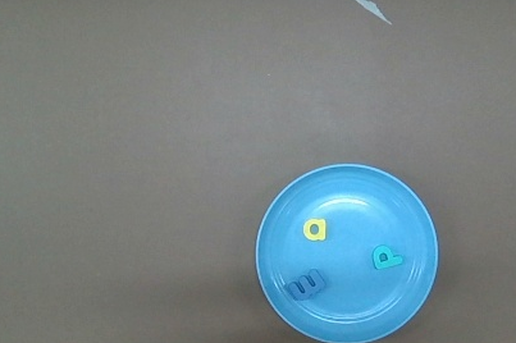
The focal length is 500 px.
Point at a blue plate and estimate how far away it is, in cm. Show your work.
Position in the image: (347, 251)
Edges: (256, 254), (438, 254)
Span in the image = 438 - 256 = 182 px
Actual span ~ 19.8 cm
Depth = focal length * actual span / span in the image = 500 * 19.8 / 182 = 54.4 cm
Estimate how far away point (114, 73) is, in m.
0.550
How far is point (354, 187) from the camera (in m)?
0.551
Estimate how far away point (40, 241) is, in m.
0.558
